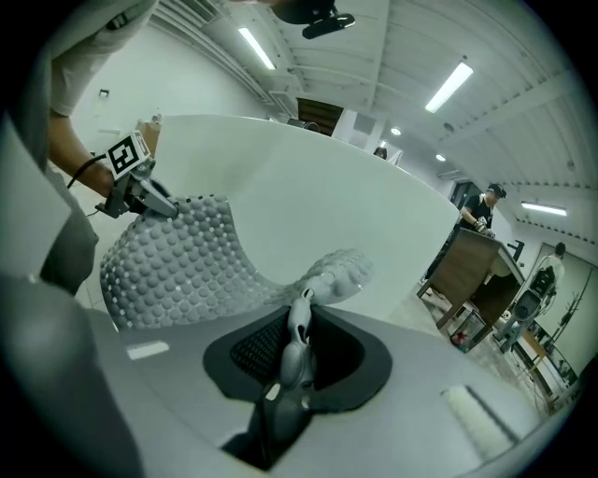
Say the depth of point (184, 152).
49.1 cm
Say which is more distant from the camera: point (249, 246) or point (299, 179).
point (249, 246)
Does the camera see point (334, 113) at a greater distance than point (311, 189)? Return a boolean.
true
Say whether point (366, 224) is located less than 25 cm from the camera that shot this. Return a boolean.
false
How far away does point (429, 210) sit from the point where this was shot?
30.3 cm
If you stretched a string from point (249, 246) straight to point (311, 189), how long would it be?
28.0 cm
